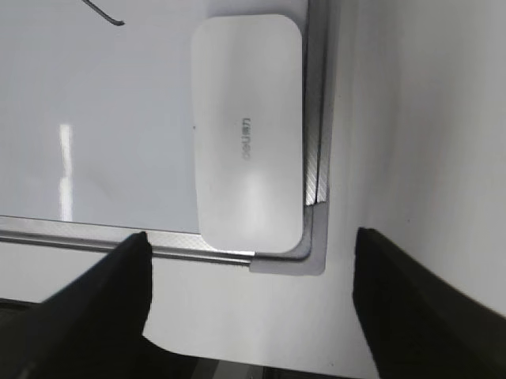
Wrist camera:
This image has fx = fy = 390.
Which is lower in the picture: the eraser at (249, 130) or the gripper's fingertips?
the gripper's fingertips
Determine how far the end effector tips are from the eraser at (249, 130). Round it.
15cm
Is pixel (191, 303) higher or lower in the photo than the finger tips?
lower
